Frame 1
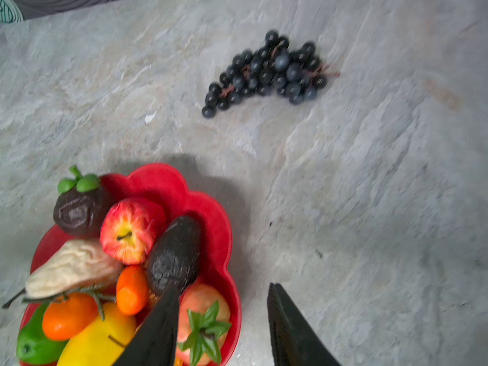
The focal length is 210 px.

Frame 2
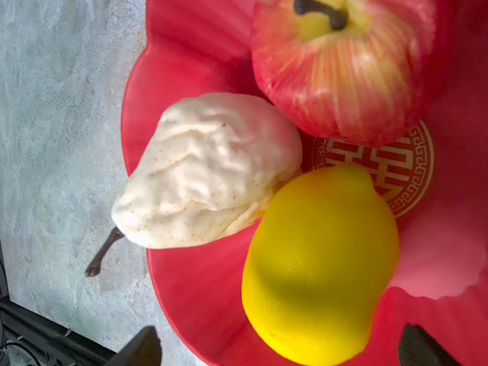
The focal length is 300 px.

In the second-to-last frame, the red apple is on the left.
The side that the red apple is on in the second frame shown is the right.
